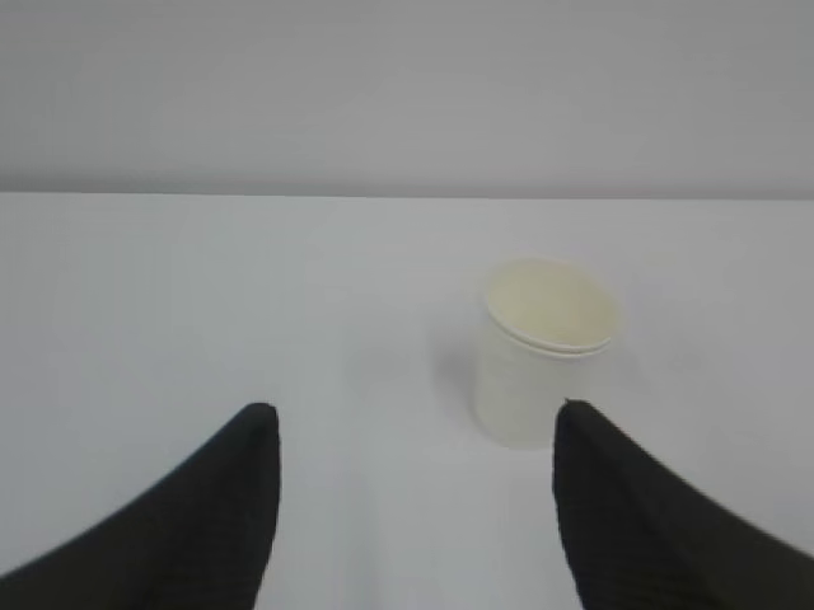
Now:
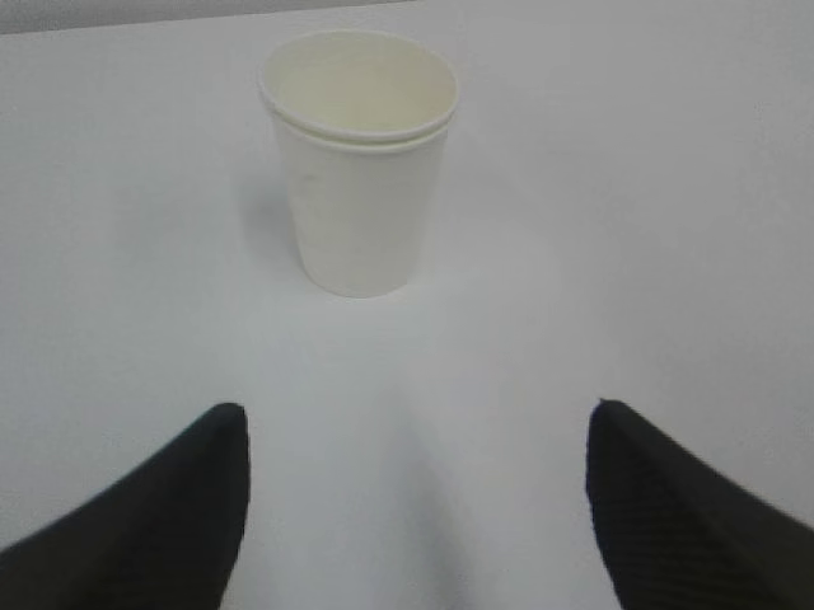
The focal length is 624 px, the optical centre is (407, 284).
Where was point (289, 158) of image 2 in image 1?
[489, 345]
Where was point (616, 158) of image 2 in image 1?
[741, 366]
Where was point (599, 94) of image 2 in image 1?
[731, 305]
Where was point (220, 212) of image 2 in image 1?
[416, 361]
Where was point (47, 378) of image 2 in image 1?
[296, 467]
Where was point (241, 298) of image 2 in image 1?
[428, 432]
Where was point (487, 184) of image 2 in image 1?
[626, 371]
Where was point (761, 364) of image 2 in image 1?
out of view
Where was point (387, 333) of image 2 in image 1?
[535, 483]
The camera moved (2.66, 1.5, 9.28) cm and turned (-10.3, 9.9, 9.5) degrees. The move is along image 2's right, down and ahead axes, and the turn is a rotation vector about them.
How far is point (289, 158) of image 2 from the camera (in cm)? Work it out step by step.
Same point in image 1: (489, 345)
Lens distortion: small
Without the rotation = (489, 345) rotated by (10.3, -9.9, -9.5) degrees = (380, 227)
Shift in x = 380 - 289 = 91 px
Pixels from centre = 380 - 407 = -27 px
Depth = (focal length * move right - pixels from centre * move ahead) / shift = (624 * 2.66 - (-27) * 9.28) / 91 = (1659.84 - (-250.56)) / 91 = 1910.4 / 91 = 21.0 cm
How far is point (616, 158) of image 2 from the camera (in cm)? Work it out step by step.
Same point in image 1: (741, 366)
Lens distortion: small
Without the rotation = (741, 366) rotated by (10.3, -9.9, -9.5) degrees = (612, 208)
Shift in y = 208 - 158 = 50 px
Pixels from centre = 208 - 284 = -76 px
Depth = (focal length * move down - pixels from centre * move ahead) / shift = (624 * 1.5 - (-76) * 9.28) / 50 = (936 - (-705.28)) / 50 = 1641.28 / 50 = 32.8 cm
